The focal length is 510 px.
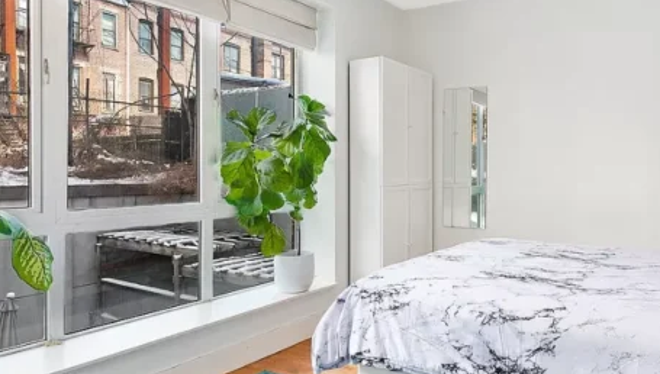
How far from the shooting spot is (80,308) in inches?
110

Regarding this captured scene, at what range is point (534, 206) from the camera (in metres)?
3.80

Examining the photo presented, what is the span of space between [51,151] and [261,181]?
3.42ft

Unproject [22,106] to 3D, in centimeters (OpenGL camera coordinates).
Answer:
(-136, 37, -254)

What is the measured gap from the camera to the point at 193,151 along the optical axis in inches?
129

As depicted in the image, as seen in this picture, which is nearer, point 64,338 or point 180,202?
point 64,338

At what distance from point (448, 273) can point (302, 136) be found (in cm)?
148

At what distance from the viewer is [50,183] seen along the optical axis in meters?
2.59

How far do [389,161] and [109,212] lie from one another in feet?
6.29

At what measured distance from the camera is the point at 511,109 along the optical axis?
391 centimetres

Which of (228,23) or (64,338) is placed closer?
(64,338)

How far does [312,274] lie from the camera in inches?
139

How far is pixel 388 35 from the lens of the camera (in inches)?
172

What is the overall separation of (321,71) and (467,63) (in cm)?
128

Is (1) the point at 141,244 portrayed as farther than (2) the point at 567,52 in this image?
No

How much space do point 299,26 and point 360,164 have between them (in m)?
1.09

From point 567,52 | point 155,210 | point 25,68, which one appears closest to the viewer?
point 25,68

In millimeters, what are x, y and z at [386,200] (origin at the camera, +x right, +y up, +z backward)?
(447, -104, -3828)

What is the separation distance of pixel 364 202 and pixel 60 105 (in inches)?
80.2

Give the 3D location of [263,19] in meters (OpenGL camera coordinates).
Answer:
(-0.41, 1.09, -3.38)

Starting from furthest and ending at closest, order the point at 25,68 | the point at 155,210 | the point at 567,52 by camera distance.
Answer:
the point at 567,52 > the point at 155,210 > the point at 25,68

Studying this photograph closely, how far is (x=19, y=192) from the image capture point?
2.54 meters

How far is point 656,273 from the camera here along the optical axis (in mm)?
2108
